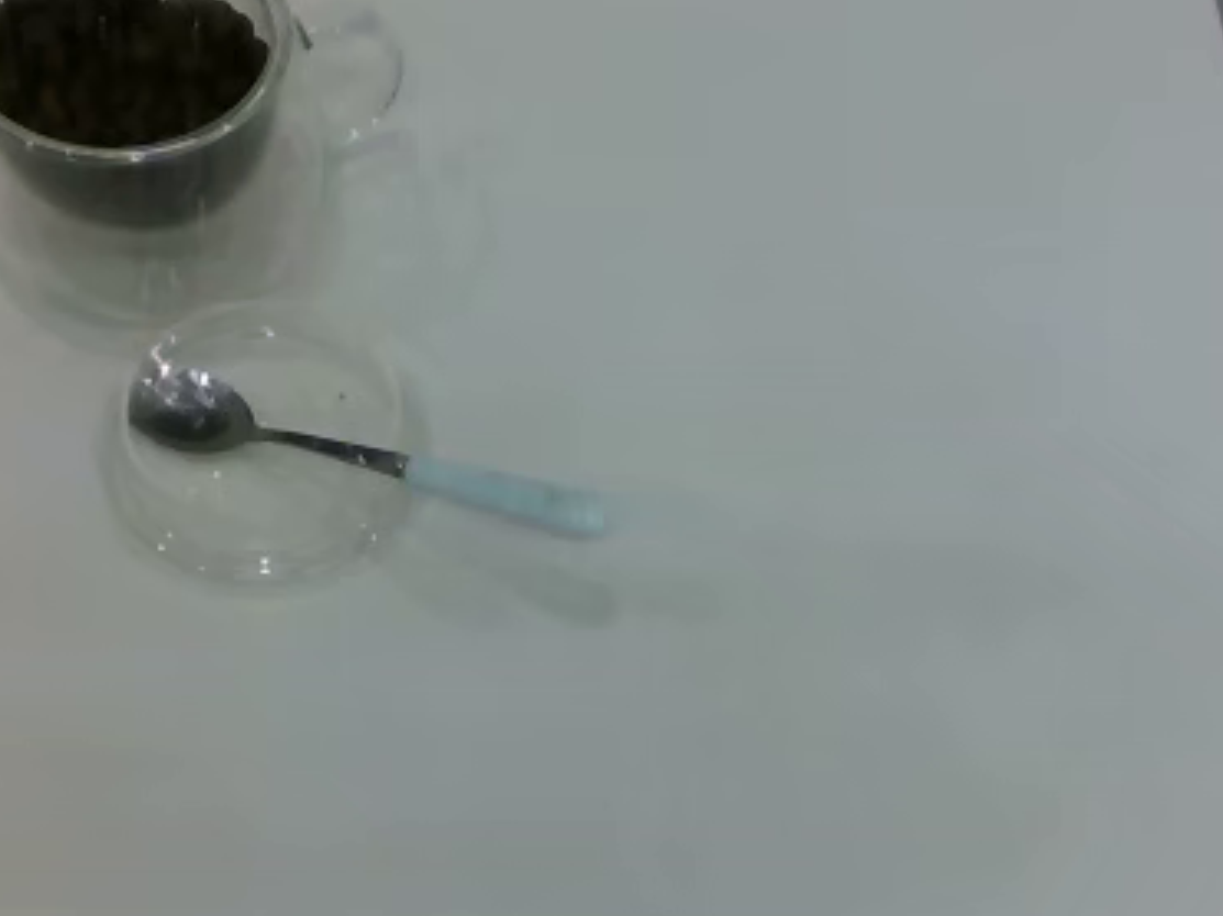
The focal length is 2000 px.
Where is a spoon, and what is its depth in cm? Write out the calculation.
Location: (189, 410)
Edges: (128, 397), (602, 500)
Apparent size = sqrt((602 - 128)^2 + (500 - 397)^2) = 485 px
True size: about 13.3 cm
Distance from the camera = focal length * true size / apparent size = 2000 * 13.3 / 485 = 54.8 cm
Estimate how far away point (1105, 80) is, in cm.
64.0
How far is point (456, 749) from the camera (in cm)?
50.9
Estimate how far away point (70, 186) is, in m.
0.52
